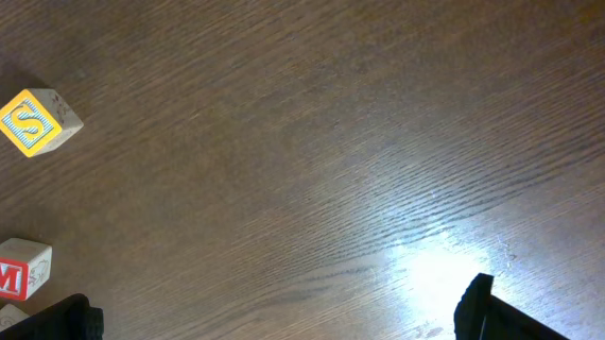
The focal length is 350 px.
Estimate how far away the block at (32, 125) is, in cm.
21.7
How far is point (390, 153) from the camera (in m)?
0.25
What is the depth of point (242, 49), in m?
0.23
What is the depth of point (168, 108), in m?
0.24
